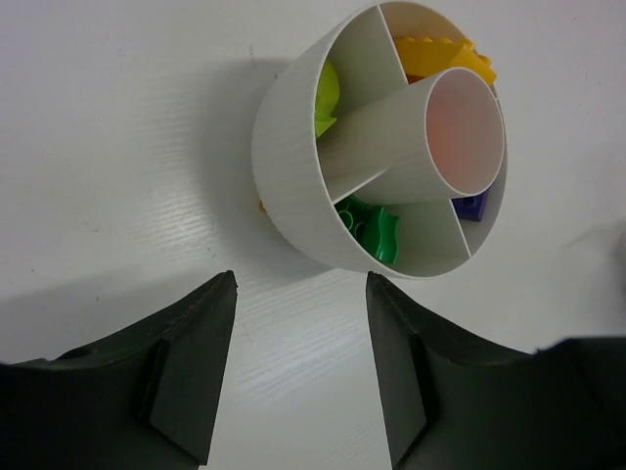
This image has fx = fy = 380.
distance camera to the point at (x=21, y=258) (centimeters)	18.8
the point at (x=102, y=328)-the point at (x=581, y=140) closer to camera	point at (x=102, y=328)
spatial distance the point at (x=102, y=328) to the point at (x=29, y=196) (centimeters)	7.7
